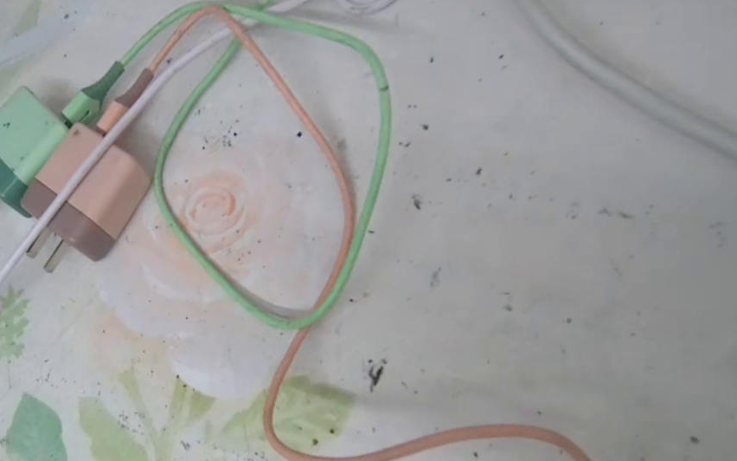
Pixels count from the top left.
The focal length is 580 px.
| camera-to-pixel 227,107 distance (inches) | 10.7 |
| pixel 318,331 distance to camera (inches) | 9.3 |
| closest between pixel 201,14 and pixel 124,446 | pixel 124,446 |
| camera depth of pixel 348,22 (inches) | 11.1 |
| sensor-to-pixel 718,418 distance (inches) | 8.8 |
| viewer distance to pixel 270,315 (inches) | 9.3 |
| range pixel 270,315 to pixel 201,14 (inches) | 5.3 |
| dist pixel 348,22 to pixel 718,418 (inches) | 7.8 |
